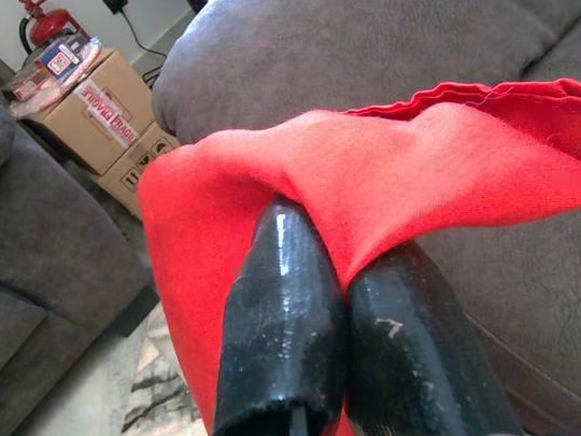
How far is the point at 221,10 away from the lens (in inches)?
14.13

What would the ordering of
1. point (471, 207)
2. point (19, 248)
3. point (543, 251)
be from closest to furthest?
point (471, 207), point (543, 251), point (19, 248)

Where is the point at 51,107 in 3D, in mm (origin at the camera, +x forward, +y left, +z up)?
(901, 510, 236)

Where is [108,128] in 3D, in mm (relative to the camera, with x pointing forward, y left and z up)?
(977, 419, 205)

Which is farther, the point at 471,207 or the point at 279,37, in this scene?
the point at 279,37

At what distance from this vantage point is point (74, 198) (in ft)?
2.63

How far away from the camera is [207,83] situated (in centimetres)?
33.5

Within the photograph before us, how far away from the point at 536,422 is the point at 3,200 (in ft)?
2.64

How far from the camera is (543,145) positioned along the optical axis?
0.07 m

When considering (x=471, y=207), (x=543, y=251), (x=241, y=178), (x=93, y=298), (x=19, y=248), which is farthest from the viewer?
(x=93, y=298)

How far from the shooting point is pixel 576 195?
0.07m

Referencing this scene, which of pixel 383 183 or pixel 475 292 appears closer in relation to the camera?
pixel 383 183

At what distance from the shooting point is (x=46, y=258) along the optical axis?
31.62 inches

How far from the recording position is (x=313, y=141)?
0.08 metres

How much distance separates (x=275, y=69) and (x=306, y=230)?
272mm

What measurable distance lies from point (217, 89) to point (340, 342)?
30.2cm

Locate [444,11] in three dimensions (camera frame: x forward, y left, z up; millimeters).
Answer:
(319, -113, 151)

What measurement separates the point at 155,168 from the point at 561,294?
25.4 cm

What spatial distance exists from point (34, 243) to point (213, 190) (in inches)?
32.07

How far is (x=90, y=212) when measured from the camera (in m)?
0.83

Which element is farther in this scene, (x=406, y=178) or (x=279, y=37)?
(x=279, y=37)

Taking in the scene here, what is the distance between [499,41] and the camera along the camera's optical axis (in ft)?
1.09

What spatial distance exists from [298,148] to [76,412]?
3.539 ft
